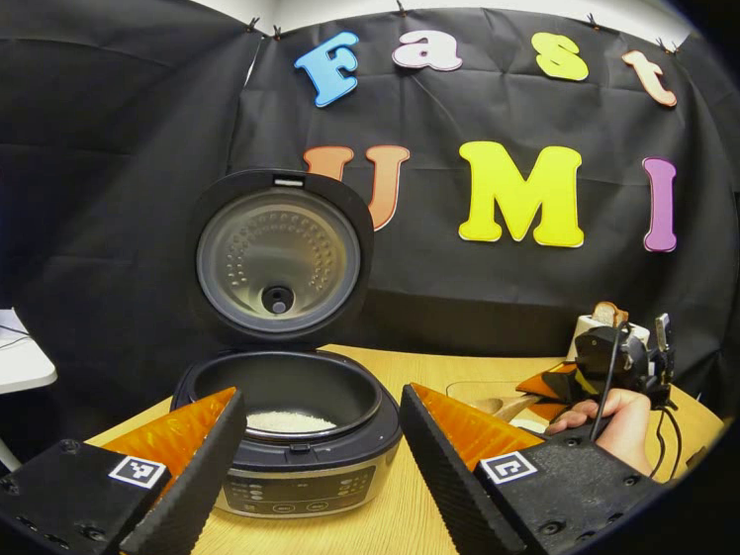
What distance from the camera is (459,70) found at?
67.9 cm

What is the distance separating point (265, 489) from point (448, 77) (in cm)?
100.5

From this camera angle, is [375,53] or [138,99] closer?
[138,99]

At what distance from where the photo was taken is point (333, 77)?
0.80m

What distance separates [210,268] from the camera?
311 millimetres

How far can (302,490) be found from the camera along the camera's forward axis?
175 millimetres

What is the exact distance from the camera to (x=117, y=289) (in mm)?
658

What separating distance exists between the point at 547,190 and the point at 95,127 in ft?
3.86

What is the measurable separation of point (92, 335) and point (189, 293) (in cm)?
65.2

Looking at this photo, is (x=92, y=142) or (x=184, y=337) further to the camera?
(x=184, y=337)

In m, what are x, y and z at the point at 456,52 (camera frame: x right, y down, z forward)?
(0.287, -0.729, 0.671)

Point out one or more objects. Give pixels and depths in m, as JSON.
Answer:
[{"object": "little white rice", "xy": [289, 421], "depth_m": 0.338}]

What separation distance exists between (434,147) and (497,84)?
0.29 metres

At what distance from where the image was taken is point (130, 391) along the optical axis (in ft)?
2.27

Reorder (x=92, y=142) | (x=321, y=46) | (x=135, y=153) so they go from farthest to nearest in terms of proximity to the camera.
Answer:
(x=321, y=46) > (x=135, y=153) > (x=92, y=142)

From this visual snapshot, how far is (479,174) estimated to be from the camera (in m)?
0.70

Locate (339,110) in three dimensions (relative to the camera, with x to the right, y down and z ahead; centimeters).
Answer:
(-7.5, -56.4, 81.0)

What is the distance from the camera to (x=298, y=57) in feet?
2.73
